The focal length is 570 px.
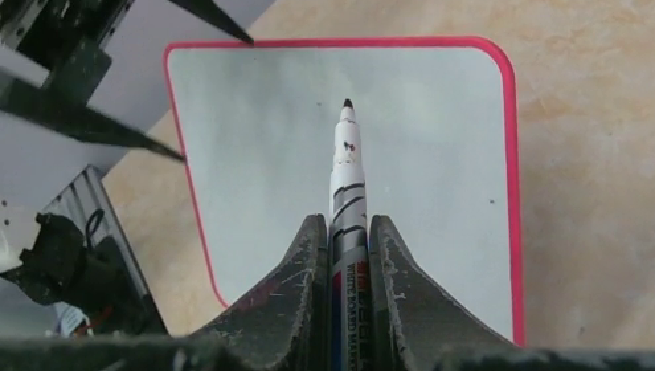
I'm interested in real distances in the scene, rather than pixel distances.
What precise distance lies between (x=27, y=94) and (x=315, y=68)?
7.42 inches

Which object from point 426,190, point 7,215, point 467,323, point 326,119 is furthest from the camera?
point 7,215

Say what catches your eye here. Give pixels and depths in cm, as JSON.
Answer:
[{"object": "marker", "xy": [344, 163], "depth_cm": 15.8}]

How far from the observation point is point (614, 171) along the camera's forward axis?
478 mm

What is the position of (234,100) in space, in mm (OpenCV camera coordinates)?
(-78, -73, 491)

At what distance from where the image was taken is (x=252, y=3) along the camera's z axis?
3.305ft

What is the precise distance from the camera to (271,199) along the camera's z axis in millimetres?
502

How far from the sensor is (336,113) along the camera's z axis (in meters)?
0.418

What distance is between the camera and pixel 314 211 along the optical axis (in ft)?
1.539

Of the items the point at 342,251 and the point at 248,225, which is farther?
the point at 248,225

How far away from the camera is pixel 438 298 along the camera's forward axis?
0.090 metres

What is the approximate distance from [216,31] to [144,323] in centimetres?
51.6

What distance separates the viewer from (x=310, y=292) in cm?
9.6

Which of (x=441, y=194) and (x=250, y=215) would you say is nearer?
(x=441, y=194)

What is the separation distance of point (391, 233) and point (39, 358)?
9.4cm

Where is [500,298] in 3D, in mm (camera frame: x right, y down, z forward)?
(112, 73, 367)

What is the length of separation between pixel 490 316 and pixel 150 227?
1.862ft

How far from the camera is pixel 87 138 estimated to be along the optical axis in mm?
353
